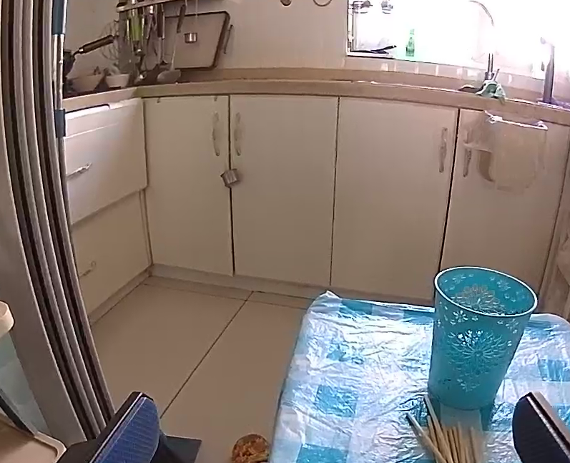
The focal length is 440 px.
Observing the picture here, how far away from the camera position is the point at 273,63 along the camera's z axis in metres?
1.842

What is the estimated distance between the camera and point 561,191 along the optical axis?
1172mm

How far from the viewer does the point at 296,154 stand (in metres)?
1.406

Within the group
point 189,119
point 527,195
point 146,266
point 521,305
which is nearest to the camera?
point 521,305

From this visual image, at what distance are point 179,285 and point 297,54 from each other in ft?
3.577

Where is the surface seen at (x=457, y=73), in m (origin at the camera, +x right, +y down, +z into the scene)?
(0.700, -0.678, 1.658)

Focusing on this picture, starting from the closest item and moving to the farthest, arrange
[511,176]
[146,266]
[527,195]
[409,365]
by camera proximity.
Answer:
[409,365]
[511,176]
[527,195]
[146,266]

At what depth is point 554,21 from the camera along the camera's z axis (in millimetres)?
1462

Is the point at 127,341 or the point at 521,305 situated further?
the point at 127,341

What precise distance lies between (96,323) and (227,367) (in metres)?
0.552

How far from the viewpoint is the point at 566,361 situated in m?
0.574

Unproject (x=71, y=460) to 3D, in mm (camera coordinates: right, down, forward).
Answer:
(-48, 47, 78)

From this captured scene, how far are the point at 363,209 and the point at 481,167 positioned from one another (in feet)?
1.315

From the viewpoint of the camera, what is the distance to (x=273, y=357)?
4.233ft

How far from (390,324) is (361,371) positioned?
0.136 metres

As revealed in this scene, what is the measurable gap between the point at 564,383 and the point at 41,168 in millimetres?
730

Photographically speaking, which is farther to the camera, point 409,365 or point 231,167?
point 231,167

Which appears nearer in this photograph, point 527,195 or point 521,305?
point 521,305

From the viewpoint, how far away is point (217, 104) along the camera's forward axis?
4.680ft

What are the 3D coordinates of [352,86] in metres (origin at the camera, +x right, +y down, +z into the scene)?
(0.199, -0.445, 1.284)

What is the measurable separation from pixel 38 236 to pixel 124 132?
1128 millimetres

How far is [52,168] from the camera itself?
1.310 ft

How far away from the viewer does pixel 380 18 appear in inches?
67.01
